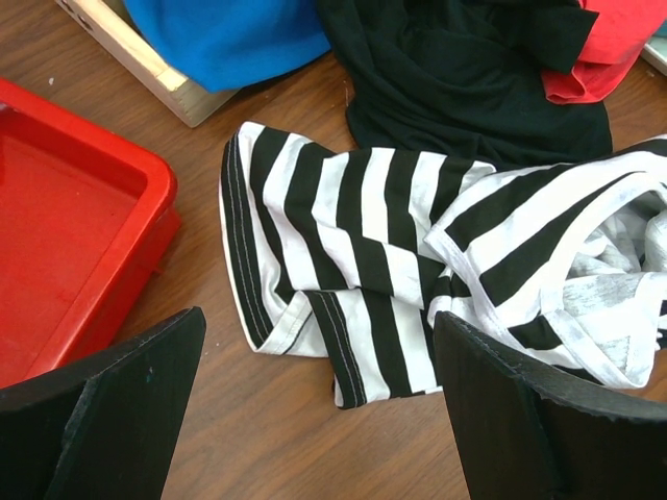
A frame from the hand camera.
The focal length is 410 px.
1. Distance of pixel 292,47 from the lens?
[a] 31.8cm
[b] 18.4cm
[a] 31.8cm
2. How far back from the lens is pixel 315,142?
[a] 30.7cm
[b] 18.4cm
[a] 30.7cm
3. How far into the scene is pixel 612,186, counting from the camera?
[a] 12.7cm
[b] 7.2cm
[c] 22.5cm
[c] 22.5cm
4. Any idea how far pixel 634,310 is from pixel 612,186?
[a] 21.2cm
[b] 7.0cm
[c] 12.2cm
[b] 7.0cm
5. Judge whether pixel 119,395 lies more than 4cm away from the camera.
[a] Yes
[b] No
[a] Yes
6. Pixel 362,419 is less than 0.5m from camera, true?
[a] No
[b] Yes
[b] Yes
